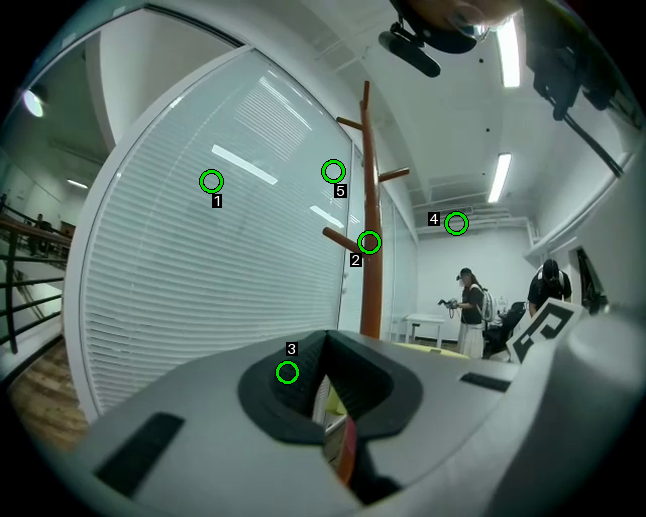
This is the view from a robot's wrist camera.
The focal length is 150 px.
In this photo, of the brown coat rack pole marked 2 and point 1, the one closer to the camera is the brown coat rack pole marked 2.
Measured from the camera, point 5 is 0.885m away.
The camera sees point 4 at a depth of 2.620m.
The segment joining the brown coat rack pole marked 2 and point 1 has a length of 0.525m.
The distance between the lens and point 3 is 0.052m.
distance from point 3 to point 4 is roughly 3.919m
